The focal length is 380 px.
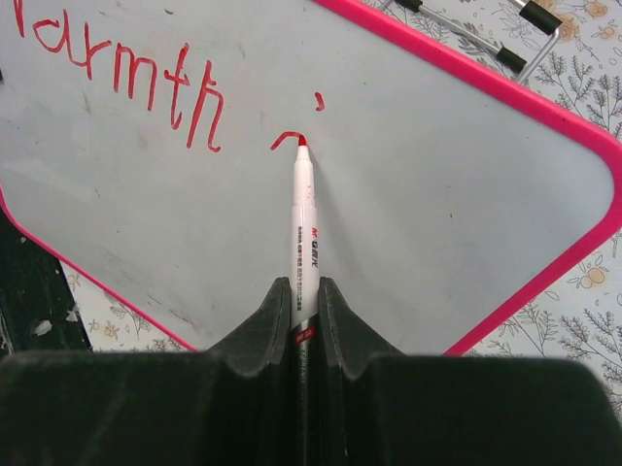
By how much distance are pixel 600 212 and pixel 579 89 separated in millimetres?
298

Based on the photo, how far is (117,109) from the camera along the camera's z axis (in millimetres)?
195

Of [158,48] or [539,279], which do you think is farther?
[158,48]

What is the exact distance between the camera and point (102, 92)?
19.3cm

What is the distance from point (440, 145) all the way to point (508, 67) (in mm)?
291

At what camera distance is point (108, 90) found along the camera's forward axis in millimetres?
191

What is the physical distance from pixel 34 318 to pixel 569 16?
0.577 meters

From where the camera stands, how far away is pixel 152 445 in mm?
32

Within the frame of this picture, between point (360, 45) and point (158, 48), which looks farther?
point (158, 48)

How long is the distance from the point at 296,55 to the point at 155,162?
0.346 feet

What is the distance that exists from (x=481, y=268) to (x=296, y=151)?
0.286 ft

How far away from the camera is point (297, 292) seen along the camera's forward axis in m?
0.125

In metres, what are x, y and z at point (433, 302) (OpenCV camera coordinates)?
(0.054, 0.029, 0.168)

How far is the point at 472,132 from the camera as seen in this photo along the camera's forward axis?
12.5cm

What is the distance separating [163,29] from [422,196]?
126 mm

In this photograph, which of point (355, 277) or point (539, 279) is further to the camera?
point (355, 277)

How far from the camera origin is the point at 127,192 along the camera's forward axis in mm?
230

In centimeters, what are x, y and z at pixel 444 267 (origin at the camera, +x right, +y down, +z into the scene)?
(5.5, 1.2, 15.7)

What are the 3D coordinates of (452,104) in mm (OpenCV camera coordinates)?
(46, -43, 123)

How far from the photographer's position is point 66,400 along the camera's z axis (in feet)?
0.108

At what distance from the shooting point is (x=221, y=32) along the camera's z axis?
0.146m

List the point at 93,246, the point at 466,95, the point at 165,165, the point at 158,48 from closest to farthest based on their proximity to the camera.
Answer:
the point at 466,95 < the point at 158,48 < the point at 165,165 < the point at 93,246

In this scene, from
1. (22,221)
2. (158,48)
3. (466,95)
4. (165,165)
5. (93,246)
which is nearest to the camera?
(466,95)
